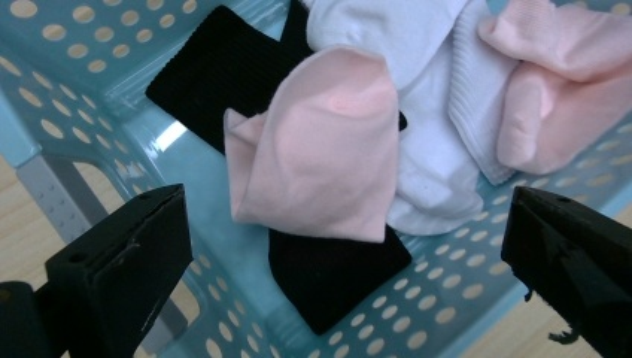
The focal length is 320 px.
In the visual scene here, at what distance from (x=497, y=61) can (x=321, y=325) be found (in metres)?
0.19

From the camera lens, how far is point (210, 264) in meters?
0.17

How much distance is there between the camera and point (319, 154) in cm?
15.5

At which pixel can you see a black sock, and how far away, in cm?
(336, 275), 18.5 cm

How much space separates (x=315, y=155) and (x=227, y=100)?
7.0 cm

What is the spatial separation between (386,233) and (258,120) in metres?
0.10

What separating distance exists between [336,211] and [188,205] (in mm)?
89

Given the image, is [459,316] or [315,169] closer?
[459,316]

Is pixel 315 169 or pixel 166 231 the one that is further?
pixel 315 169

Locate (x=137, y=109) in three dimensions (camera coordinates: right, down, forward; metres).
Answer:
(-0.106, -0.041, 0.192)

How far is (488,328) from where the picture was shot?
0.377 ft

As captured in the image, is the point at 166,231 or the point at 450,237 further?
the point at 450,237

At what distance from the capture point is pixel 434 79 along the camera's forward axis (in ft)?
0.66

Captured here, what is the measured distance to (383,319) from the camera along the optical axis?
0.507 ft

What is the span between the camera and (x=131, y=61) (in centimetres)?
18.4

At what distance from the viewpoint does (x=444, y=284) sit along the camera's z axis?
5.80 inches

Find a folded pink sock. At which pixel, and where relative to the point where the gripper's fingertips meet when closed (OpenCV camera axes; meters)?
(321, 140), offset (-0.007, -0.025, 0.043)

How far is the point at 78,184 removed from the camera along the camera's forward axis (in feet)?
0.38

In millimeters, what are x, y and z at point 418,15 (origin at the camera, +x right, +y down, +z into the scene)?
(58, -90, 178)
